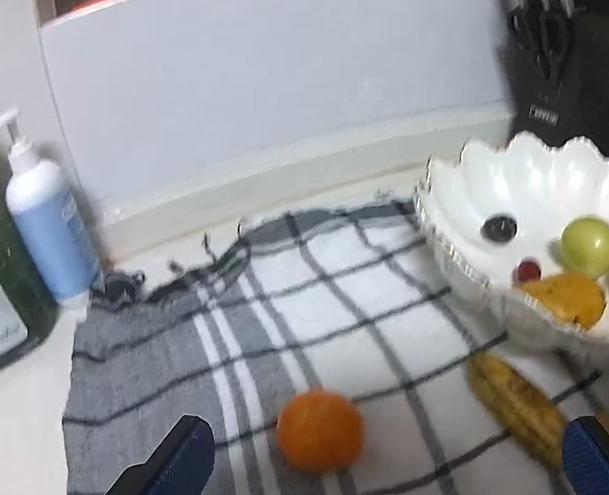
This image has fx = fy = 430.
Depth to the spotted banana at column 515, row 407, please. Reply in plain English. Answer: About 198 millimetres from the camera.
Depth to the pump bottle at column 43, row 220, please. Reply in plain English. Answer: Somewhere near 320 millimetres.
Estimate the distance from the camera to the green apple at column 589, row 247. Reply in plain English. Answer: 273 millimetres.
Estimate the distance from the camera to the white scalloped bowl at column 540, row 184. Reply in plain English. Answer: Somewhere near 372 millimetres.
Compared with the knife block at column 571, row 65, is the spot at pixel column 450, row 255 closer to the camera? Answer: yep
